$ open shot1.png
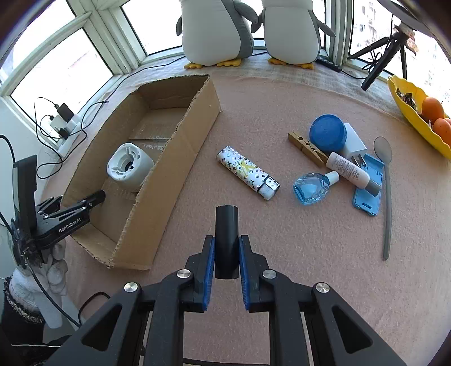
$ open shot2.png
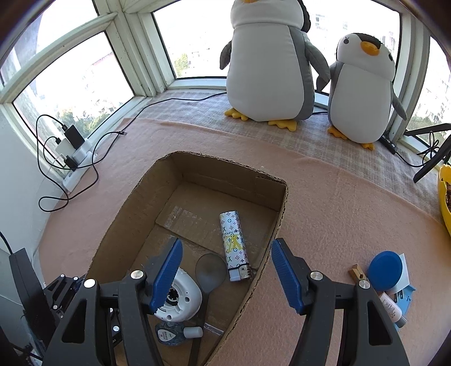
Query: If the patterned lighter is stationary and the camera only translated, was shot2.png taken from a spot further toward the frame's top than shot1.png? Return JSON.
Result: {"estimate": "yes"}
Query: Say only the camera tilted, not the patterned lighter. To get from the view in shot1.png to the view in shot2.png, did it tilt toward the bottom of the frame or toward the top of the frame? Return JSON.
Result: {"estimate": "toward the top of the frame"}
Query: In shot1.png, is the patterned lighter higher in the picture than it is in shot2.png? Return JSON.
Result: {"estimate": "yes"}
